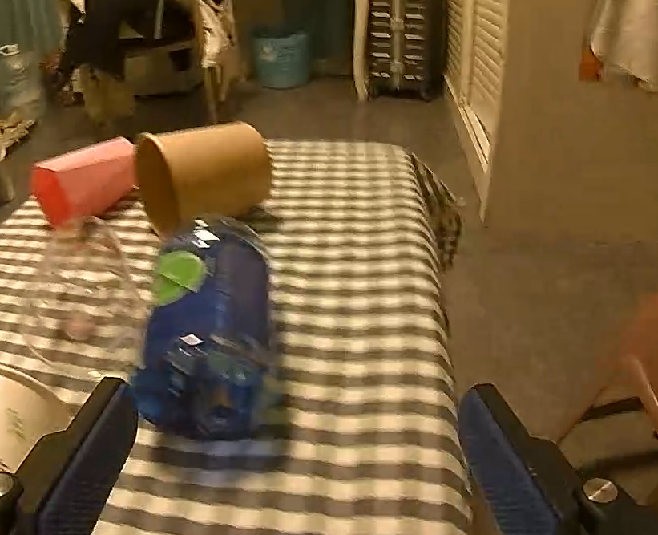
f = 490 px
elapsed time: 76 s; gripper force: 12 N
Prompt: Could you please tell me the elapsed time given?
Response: 76 s

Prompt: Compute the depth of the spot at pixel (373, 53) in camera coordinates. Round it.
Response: 217 cm

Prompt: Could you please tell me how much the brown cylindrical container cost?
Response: Can't tell from the photo

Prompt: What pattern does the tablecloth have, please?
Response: A checked pattern

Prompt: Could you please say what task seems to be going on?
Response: A gripper seems to be approaching containers on a table, perhaps to pick one up.

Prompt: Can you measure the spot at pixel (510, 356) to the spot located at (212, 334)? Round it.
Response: 87 cm

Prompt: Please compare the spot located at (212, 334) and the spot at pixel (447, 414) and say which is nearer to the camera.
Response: the spot located at (212, 334)

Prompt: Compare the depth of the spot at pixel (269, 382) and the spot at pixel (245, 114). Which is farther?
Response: the spot at pixel (245, 114)

